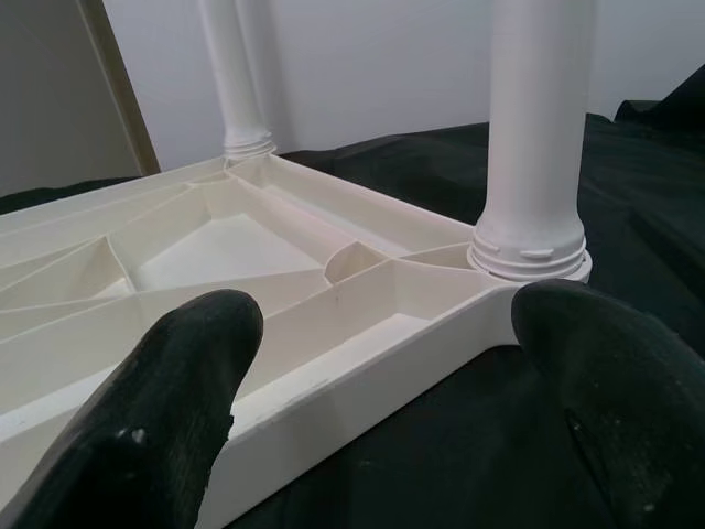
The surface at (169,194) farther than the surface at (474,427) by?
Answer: 23.5cm
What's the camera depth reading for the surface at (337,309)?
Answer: 20.6cm
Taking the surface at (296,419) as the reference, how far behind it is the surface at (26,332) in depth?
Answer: 4.9cm
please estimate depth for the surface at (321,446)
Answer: 15.7cm
